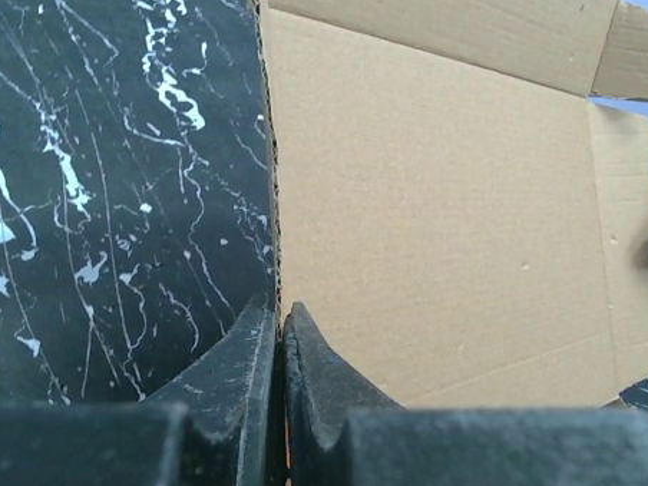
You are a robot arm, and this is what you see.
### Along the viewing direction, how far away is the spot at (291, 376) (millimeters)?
Looks like 94 millimeters.

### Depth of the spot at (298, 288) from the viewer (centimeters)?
Around 18.1 centimeters.

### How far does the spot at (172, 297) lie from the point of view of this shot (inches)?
11.4 inches.

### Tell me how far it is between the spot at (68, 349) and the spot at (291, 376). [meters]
0.190 meters

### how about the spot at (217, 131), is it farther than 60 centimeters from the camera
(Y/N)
N

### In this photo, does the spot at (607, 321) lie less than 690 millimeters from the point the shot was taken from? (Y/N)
Y

